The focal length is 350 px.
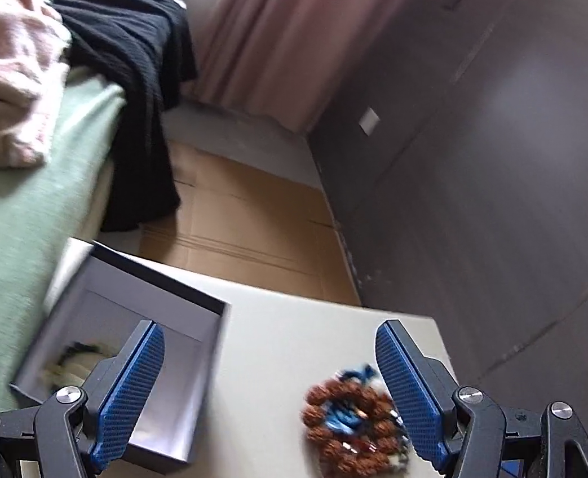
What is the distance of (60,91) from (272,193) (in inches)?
37.21

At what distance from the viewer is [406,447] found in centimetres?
27.2

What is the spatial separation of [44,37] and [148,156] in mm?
347

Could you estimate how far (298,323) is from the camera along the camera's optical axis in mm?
324

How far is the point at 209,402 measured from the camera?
229 mm

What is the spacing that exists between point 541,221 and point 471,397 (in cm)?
73.5

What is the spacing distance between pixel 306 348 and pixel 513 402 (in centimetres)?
56.3

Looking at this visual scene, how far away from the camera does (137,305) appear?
0.236 meters

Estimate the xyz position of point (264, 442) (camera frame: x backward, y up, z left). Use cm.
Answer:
(-22.6, -15.2, 1.9)

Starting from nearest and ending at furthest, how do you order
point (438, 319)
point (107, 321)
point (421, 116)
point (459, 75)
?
point (107, 321) < point (438, 319) < point (459, 75) < point (421, 116)

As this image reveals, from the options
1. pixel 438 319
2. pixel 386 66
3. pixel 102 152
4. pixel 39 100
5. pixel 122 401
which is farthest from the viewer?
pixel 386 66

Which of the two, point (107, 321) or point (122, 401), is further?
point (107, 321)

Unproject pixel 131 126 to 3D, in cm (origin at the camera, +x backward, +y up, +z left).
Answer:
(-55.6, 20.4, 29.3)

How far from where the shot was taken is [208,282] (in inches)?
11.96

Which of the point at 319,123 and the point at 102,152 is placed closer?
the point at 102,152

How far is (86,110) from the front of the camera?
382 mm

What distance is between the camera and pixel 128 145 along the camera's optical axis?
0.589 m

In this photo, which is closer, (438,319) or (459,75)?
(438,319)

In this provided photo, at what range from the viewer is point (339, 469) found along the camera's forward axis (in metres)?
0.223

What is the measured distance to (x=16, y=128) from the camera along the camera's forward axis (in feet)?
0.824

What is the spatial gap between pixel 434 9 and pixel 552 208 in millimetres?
918

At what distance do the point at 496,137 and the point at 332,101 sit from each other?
984 millimetres

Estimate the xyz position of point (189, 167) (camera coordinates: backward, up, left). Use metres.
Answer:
(-1.143, 0.248, 0.360)
